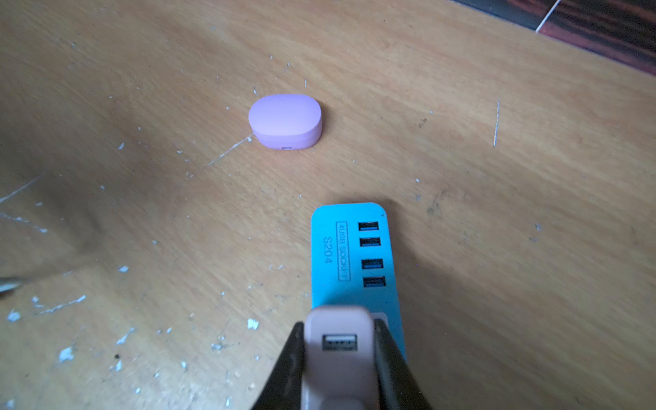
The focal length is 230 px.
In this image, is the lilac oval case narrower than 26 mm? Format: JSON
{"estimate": false}
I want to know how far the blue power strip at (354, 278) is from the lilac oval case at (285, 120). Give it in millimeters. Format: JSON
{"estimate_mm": 125}
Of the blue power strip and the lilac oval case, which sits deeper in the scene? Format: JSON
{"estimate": "lilac oval case"}
